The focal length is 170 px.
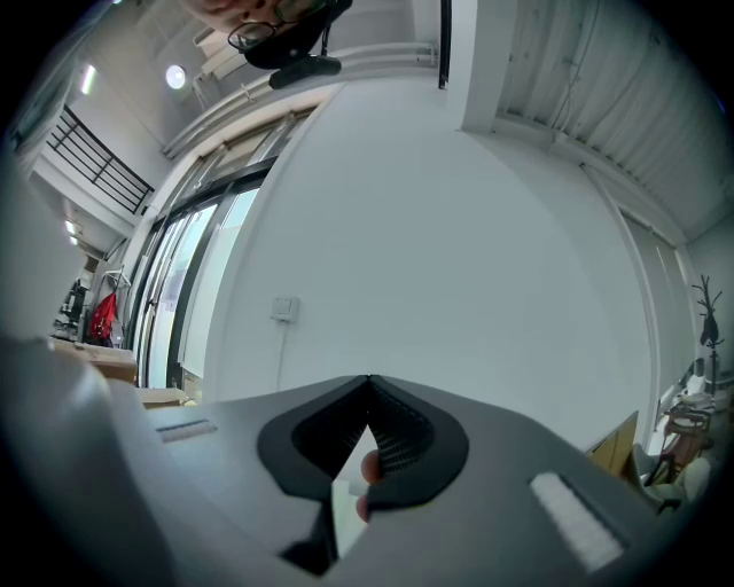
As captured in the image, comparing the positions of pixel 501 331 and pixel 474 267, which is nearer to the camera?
pixel 501 331

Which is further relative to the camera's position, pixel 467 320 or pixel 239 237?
pixel 239 237

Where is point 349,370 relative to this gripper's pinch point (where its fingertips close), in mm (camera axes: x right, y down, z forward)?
(-47, 181, 367)

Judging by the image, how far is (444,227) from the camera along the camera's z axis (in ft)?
1.855

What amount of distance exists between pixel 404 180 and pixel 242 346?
923 mm

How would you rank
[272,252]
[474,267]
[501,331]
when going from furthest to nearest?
[272,252] > [474,267] > [501,331]

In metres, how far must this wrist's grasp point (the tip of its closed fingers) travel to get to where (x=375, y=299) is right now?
0.422

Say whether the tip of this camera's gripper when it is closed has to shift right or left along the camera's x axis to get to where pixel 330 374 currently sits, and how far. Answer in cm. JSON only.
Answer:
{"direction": "left", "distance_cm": 10.2}

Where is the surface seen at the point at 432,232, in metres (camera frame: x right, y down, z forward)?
(0.225, -0.200, 0.566)

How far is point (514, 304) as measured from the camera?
0.451 metres

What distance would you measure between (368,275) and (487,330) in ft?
1.319

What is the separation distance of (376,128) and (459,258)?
97.7 cm

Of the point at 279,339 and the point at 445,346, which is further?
the point at 279,339

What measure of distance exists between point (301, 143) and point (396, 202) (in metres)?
0.904

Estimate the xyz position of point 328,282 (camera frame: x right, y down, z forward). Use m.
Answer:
(-0.131, -0.024, 0.570)

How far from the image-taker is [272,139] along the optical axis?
1764 mm

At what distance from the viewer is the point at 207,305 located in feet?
3.442

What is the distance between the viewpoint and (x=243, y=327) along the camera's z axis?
570mm

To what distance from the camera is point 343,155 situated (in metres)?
0.786

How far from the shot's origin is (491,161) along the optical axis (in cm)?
64.0

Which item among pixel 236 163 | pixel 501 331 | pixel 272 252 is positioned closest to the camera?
pixel 501 331

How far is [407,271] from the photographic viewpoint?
1.766 feet

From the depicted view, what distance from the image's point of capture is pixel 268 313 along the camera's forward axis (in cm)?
57.1

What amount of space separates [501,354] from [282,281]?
759 mm

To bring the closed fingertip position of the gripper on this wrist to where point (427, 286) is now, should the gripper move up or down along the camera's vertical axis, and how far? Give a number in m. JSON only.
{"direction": "up", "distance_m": 0.065}

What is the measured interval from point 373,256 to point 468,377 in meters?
0.471

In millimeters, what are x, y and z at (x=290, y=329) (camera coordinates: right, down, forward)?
(-255, 132, 541)
